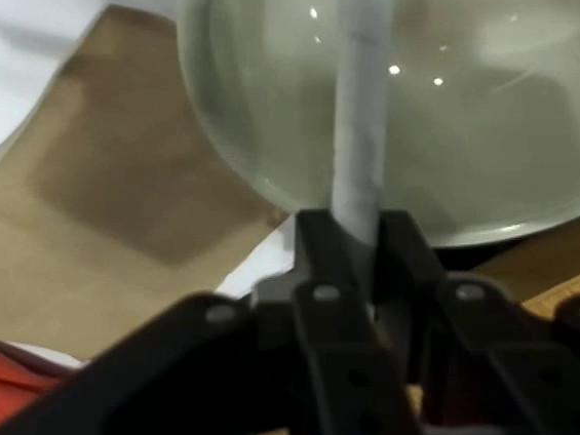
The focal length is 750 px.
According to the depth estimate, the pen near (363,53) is 15.6 cm from the camera.
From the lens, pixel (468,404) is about 11.5 cm away.
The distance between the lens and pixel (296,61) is 20.9 cm.
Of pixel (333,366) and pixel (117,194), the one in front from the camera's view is pixel (333,366).
